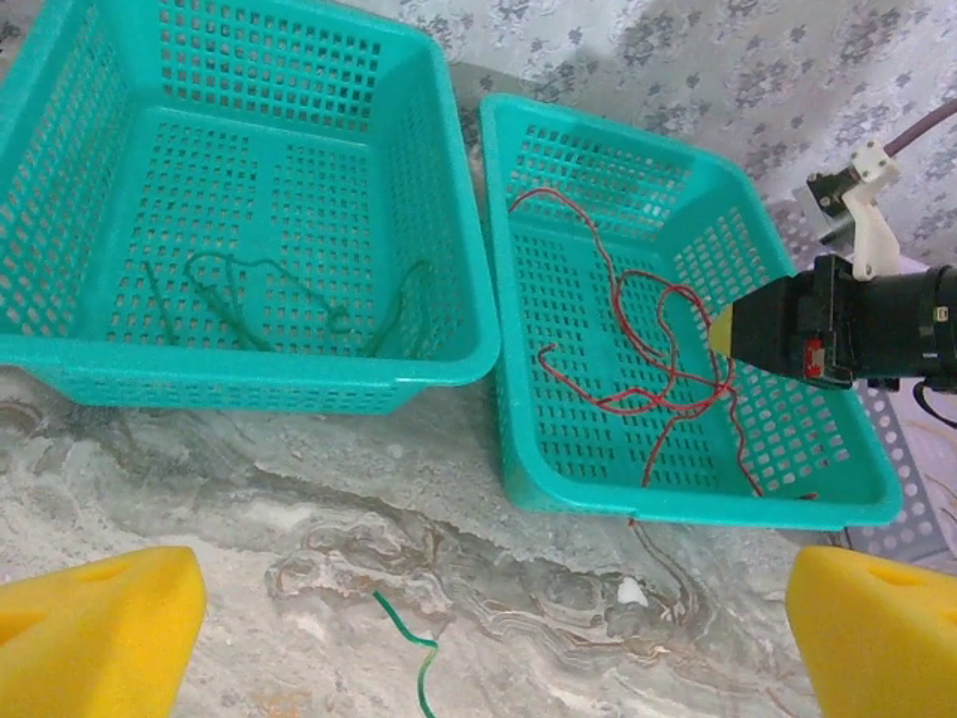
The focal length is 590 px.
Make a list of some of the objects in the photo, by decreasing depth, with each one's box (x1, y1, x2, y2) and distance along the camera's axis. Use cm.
1. teal plastic basket: [481, 96, 902, 530]; 56.7 cm
2. teal plastic basket: [0, 0, 498, 413]; 45.9 cm
3. green wire: [360, 260, 432, 358]; 43.0 cm
4. green wire: [182, 251, 351, 352]; 39.4 cm

